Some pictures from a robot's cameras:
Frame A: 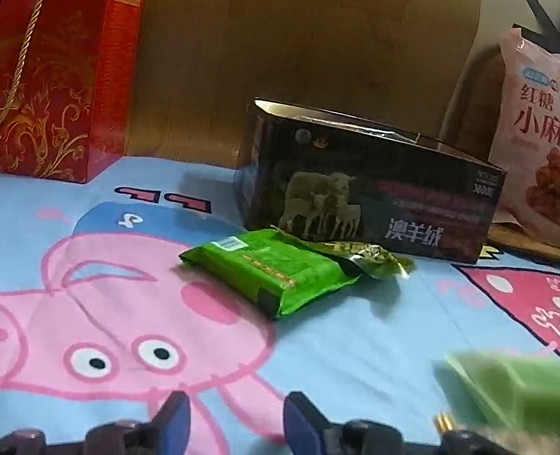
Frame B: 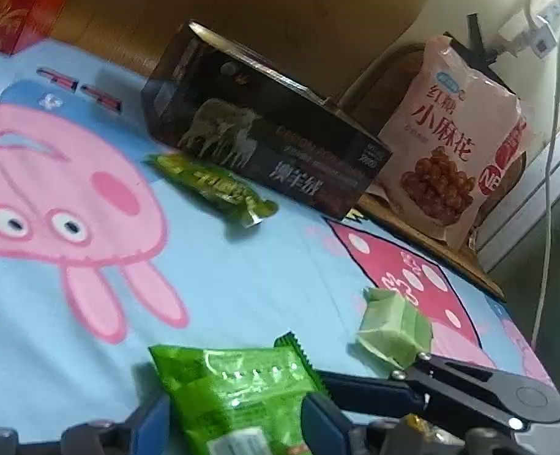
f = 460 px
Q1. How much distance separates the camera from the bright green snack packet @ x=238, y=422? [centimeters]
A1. ~14.5 cm

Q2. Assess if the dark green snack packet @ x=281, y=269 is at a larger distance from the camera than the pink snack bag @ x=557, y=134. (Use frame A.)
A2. no

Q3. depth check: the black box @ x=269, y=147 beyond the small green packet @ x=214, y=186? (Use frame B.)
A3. yes

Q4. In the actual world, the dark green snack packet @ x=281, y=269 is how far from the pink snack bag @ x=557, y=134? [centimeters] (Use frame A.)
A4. ~40.9 cm

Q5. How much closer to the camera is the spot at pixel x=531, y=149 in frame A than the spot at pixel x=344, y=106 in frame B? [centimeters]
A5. 13.7 cm

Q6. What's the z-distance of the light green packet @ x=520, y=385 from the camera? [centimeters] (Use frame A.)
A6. ~17.1 cm

